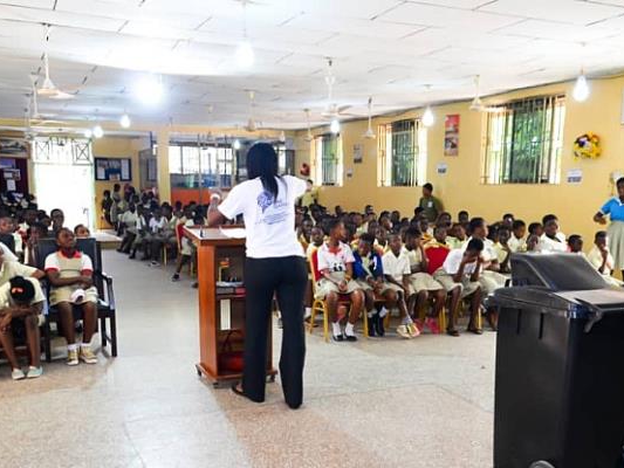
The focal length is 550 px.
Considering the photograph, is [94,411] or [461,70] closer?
[94,411]

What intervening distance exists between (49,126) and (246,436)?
13.7 metres

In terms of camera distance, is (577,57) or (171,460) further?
(577,57)

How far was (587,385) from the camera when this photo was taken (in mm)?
2192

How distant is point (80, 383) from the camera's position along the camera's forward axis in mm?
4039

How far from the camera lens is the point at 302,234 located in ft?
23.8

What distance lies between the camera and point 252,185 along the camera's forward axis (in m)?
3.35

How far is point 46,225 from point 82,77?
2.31 m

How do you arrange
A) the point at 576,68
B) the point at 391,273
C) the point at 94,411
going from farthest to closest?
the point at 576,68, the point at 391,273, the point at 94,411

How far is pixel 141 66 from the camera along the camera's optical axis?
7.04 m

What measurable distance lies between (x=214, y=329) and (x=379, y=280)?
203cm

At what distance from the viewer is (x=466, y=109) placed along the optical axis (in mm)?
9356

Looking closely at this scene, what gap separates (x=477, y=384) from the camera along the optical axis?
394 cm

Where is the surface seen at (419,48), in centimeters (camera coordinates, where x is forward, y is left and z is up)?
(585, -117, 201)

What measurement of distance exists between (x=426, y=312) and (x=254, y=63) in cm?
369

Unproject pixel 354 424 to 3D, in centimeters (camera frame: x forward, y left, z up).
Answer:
(328, -26, -115)

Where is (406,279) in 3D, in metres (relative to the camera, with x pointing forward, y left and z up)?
(5.45, -0.96, -0.45)

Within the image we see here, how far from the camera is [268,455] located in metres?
2.90

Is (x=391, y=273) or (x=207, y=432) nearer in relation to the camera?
(x=207, y=432)

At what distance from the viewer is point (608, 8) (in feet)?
14.0

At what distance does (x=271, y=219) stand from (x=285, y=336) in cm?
75

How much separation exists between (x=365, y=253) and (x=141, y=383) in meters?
2.42

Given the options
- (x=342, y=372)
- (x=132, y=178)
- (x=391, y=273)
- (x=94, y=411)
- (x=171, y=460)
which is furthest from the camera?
(x=132, y=178)
